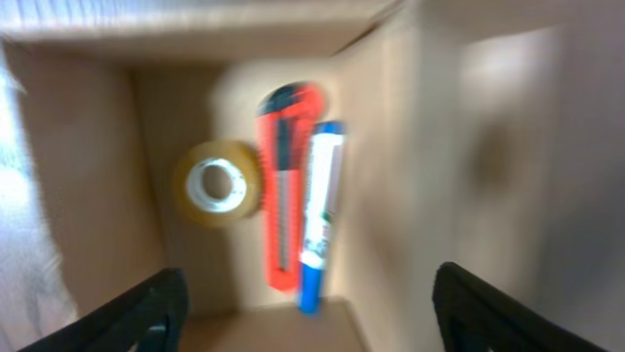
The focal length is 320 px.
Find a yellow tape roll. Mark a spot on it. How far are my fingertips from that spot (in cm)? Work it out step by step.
Where the fingertips would meet: at (308, 291), depth ≈ 9.5 cm
Yellow tape roll: at (229, 155), depth ≈ 22.3 cm
Ahead = object depth - fingertip depth = 22.3 - 9.5 = 12.8 cm
Right of the fingertips ≈ -5.6 cm
Down from the fingertips ≈ -4.8 cm
Total distance = sqrt(ahead^2 + right^2 + down^2) = sqrt(12.8^2 + (-5.6)^2 + (-4.8)^2) = 14.8 cm
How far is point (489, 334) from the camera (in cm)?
6.8
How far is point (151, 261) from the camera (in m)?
0.21
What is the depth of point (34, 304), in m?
0.23
